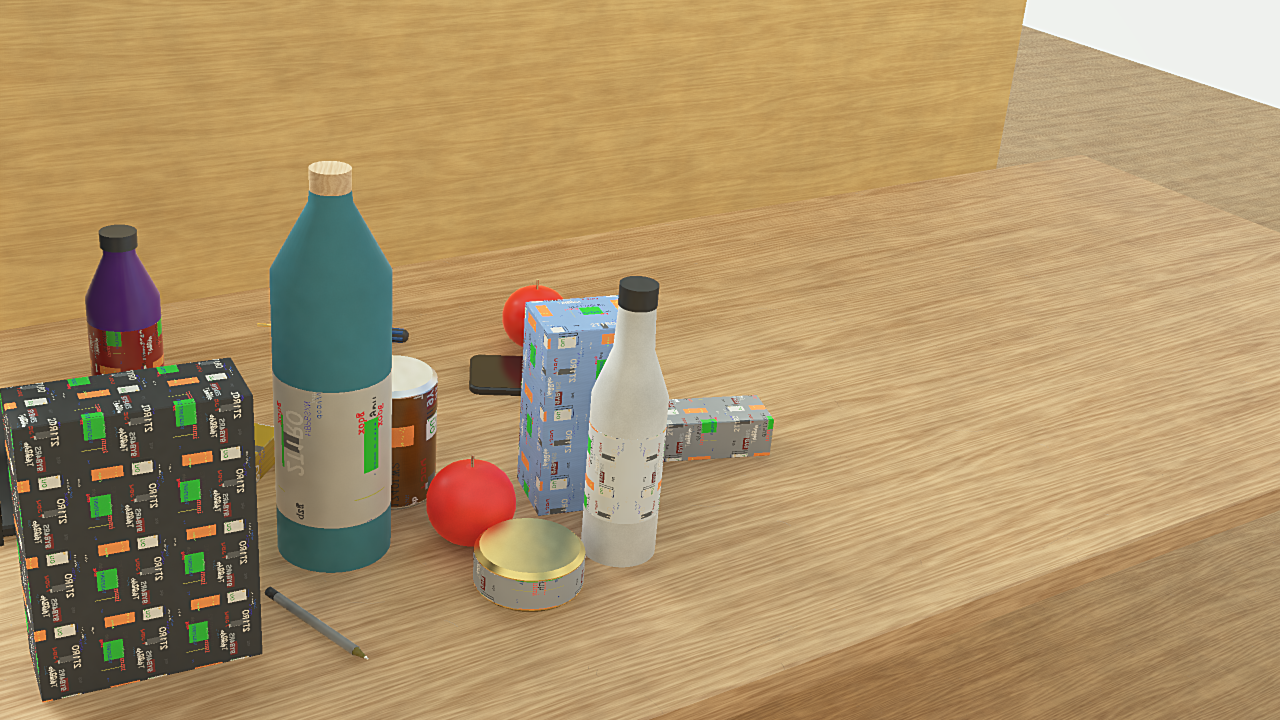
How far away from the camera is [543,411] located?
4.050 ft

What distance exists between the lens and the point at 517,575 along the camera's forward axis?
3.729 feet

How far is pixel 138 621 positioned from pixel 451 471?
10.82 inches

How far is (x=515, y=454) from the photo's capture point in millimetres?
1367

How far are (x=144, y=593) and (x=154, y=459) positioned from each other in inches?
3.94

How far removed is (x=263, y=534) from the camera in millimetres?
1220

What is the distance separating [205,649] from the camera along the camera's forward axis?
1.058 meters

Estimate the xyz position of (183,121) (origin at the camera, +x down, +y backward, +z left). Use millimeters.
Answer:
(-265, -1710, 508)

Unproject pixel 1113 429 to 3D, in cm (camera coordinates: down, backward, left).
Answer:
(6.8, -150.2, -46.2)

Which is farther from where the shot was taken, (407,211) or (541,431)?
(407,211)

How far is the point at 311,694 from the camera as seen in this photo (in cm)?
104.7

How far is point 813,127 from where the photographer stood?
223.9 centimetres

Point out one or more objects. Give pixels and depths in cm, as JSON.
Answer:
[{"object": "bottle", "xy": [626, 436], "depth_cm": 116.6}]

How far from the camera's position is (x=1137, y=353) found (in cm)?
167.2

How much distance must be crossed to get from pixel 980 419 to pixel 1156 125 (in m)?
4.023

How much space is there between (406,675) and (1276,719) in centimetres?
166.1

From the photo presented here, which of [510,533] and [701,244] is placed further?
[701,244]

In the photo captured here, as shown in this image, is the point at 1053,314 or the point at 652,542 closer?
the point at 652,542
